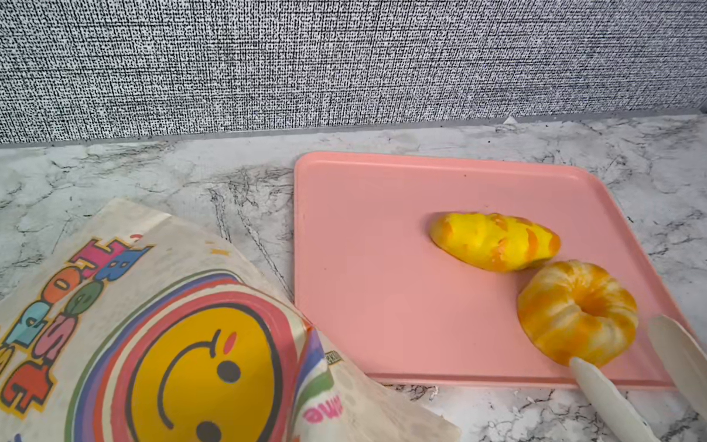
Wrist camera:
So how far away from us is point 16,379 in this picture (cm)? About 14.4 cm from the camera.
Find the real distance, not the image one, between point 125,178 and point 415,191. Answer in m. Around 0.337 m, point to point.
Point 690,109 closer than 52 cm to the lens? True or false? False.
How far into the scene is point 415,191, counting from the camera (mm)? 490 mm.
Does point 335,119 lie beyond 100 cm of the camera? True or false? False.
